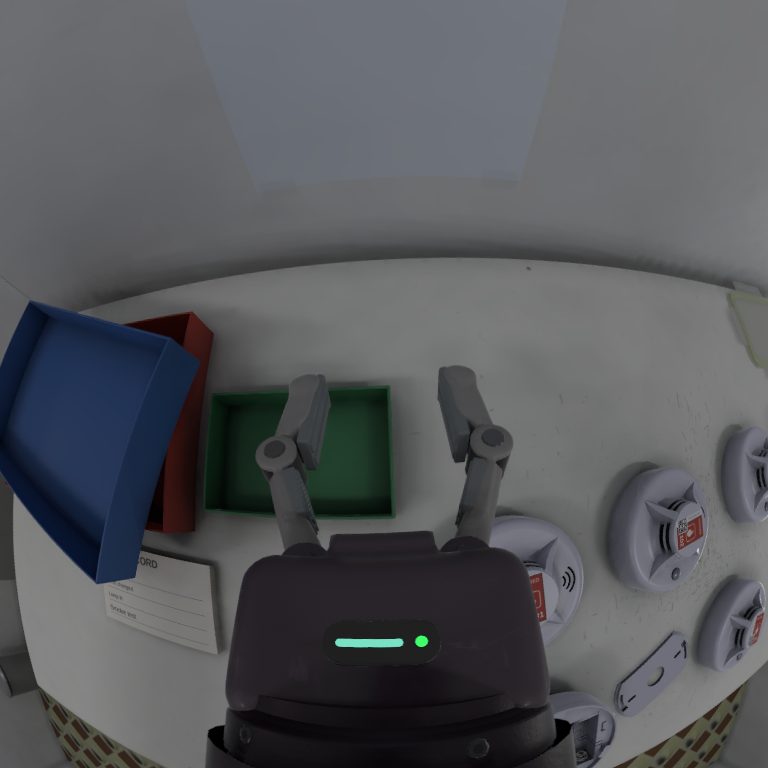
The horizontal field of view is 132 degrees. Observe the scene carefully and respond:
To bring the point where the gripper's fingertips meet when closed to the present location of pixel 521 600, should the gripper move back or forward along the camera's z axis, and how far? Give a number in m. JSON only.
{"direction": "back", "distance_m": 0.074}

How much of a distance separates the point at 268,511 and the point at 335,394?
0.097 meters

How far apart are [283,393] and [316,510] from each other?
0.084 m

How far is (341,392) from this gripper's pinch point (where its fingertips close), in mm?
105

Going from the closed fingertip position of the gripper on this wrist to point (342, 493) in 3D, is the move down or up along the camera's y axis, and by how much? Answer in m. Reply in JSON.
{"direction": "down", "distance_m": 0.069}

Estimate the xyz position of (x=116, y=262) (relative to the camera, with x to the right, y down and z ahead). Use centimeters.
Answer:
(-29.0, -13.2, 26.2)

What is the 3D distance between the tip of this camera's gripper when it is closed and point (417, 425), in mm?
120

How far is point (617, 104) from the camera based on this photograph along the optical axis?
131 millimetres

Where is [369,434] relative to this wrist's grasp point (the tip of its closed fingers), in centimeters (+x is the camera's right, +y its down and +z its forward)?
(-1.0, 2.9, 11.1)

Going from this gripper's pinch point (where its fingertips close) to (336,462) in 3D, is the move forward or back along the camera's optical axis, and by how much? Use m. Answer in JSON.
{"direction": "forward", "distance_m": 0.105}

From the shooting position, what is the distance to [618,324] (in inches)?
10.12

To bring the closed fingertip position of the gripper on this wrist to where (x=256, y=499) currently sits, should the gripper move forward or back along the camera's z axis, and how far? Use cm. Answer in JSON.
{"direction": "forward", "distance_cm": 9.8}

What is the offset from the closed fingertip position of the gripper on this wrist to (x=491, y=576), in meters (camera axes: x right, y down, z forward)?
(0.019, 0.028, -0.070)

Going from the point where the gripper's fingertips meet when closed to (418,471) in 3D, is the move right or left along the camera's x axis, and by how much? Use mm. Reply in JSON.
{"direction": "right", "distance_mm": 24}

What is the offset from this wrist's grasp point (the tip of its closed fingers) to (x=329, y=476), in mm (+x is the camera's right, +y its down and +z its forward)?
(-37, 58, 102)

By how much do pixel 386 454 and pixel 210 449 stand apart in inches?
4.92

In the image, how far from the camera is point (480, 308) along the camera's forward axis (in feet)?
0.873

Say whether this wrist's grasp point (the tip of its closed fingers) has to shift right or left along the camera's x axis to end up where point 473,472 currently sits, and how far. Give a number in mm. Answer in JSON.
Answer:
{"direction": "right", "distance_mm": 24}

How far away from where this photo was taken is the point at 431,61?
129mm

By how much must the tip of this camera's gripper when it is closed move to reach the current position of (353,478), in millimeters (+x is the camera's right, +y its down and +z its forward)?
(-21, 59, 101)
